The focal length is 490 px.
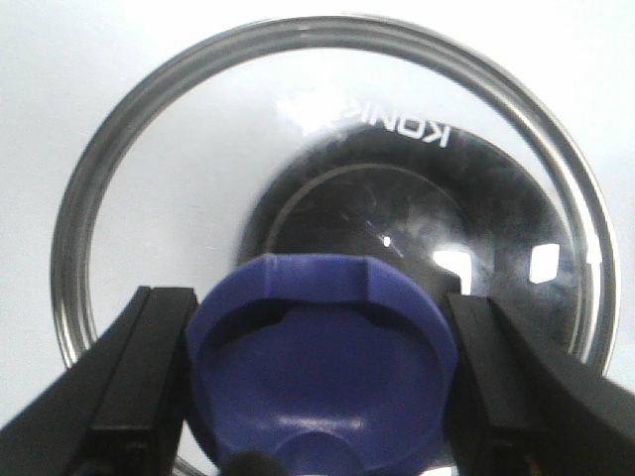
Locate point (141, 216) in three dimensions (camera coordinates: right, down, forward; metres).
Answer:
(-0.113, 0.000, 0.312)

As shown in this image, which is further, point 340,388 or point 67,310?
point 67,310

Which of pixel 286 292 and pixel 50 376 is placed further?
pixel 50 376

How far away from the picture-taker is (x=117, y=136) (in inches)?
6.06

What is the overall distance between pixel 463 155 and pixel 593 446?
24.0 centimetres

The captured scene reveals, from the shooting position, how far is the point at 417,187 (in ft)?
1.000

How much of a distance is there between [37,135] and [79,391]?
0.284 metres

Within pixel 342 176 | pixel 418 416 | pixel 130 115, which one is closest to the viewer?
pixel 418 416

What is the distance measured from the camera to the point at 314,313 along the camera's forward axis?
9.1 centimetres

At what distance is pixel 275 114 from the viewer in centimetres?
31.5

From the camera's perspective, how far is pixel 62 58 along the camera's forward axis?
1.017ft

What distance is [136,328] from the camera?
9.3 centimetres

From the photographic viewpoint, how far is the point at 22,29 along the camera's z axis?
30.8cm

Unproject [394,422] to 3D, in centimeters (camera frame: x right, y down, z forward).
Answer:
(1.4, 3.9, 9.3)

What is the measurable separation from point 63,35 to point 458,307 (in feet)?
1.020

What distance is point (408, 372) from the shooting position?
0.306 ft

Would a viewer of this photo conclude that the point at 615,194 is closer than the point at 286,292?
No

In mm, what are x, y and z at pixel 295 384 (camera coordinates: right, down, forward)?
(-4, 32, 94)

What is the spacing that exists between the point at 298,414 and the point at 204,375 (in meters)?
0.019

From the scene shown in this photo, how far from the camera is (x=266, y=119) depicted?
12.41 inches

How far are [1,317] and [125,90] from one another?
0.536 feet

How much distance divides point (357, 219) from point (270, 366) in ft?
0.701

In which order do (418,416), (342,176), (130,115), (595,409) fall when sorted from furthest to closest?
(342,176)
(130,115)
(418,416)
(595,409)
